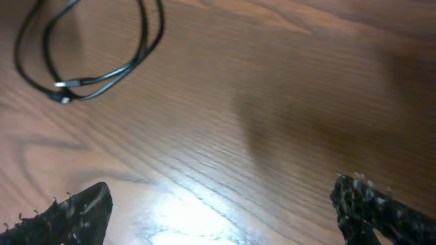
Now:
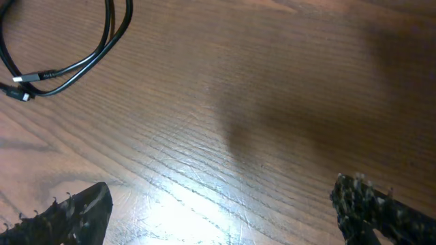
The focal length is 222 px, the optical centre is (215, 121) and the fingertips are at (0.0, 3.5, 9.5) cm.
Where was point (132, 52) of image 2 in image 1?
[162, 64]
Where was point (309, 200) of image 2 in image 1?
[322, 203]
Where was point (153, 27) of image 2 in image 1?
[182, 43]
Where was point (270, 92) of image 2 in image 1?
[287, 104]
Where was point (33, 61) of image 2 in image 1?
[73, 69]
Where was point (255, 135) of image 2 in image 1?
[272, 142]
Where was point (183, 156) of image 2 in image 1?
[206, 159]
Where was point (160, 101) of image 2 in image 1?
[186, 108]
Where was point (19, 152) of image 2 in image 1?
[55, 149]
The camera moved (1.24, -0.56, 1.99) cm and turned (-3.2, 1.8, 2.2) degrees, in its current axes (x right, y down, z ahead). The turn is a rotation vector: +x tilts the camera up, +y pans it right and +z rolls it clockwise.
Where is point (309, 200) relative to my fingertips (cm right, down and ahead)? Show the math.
Same point in image 1: (322, 203)
Lens distortion: small
Corrected for the turn = (322, 203) rotated by (3.2, -1.8, -2.2) degrees = (314, 184)
Shift in y = 184 - 200 = -16 px
Pixels from centre = 184 - 121 = 63 px
Depth = (focal length × move down - pixels from centre × move ahead) / shift = (222 × (-0.56) - 63 × 1.99) / (-16) = (-124.32 - 125.37) / (-16) = -249.69 / (-16) = 15.6 cm
Right of the camera = (x - centre x) × depth / focal length = (309 - 215) × 15.6 / 222 = 6.6 cm
Down from the camera = (y - centre y) × depth / focal length = (200 - 121) × 15.6 / 222 = 5.6 cm
From the fingertips = (right, down, depth) - fingertips = (6.6, 5.6, 15.6) - (0.0, 3.5, 9.5) = (6.6, 2.1, 6.1) cm
Would closing now pinch that exact spot? no
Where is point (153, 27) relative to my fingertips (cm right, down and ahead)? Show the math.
Same point in image 1: (182, 43)
Lens distortion: small
Corrected for the turn = (182, 43) rotated by (3.2, -1.8, -2.2) degrees = (171, 30)
Shift in x = 171 - 153 = 18 px
Pixels from centre = 171 - 215 = -44 px
Depth = (focal length × move right - pixels from centre × move ahead) / shift = (222 × 1.24 - (-44) × 1.99) / 18 = (275.28 - (-87.56)) / 18 = 362.84 / 18 = 20.2 cm
Right of the camera = (x - centre x) × depth / focal length = (153 - 215) × 20.2 / 222 = -5.6 cm
Down from the camera = (y - centre y) × depth / focal length = (27 - 121) × 20.2 / 222 = -8.6 cm
From the fingertips = (right, down, depth) - fingertips = (-5.6, -8.6, 20.2) - (0.0, 3.5, 9.5) = (-5.6, -12.1, 10.7) cm
Would closing now pinch that exact spot? no
